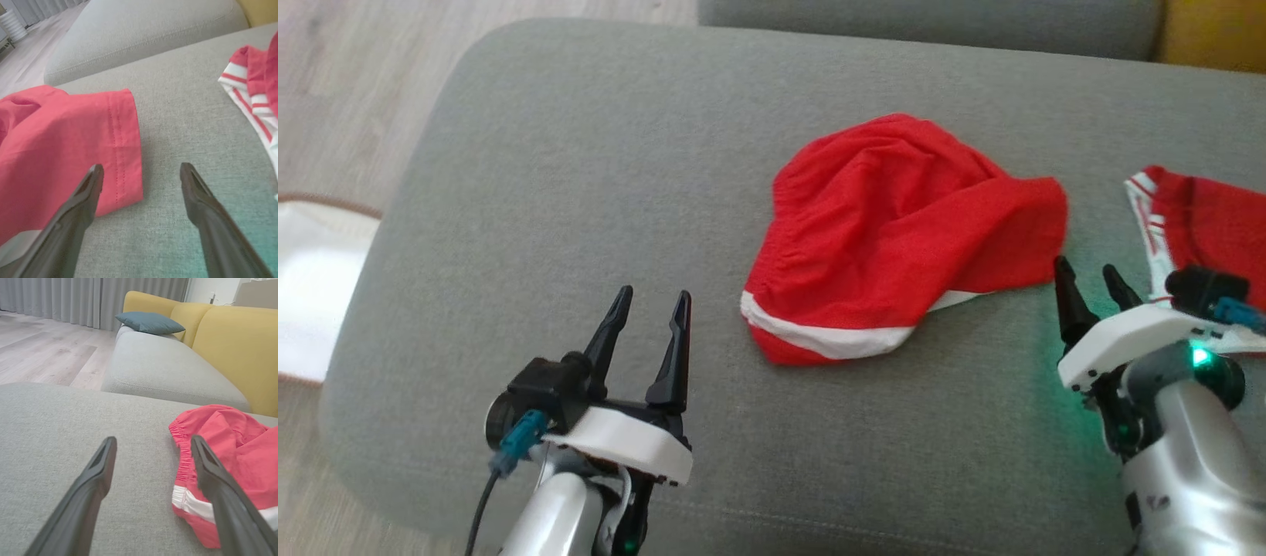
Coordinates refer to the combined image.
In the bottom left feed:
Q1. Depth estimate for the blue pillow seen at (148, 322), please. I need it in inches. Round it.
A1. 63 inches

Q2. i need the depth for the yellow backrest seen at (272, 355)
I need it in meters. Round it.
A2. 0.67 meters

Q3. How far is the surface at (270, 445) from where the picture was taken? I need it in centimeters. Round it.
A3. 26 centimeters

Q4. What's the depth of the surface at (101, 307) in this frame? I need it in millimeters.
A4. 3370 millimeters

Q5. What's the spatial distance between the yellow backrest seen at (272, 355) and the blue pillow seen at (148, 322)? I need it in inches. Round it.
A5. 45 inches

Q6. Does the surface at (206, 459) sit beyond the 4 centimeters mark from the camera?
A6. yes

